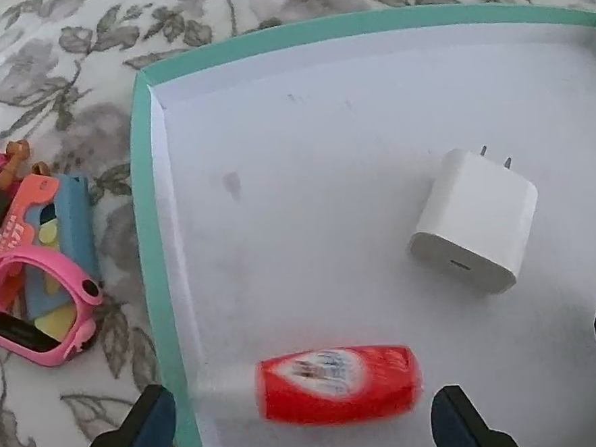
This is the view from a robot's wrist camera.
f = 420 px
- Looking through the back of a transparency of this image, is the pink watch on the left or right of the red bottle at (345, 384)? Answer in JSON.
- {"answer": "right"}
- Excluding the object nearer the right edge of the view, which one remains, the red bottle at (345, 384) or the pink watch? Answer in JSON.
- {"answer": "the pink watch"}
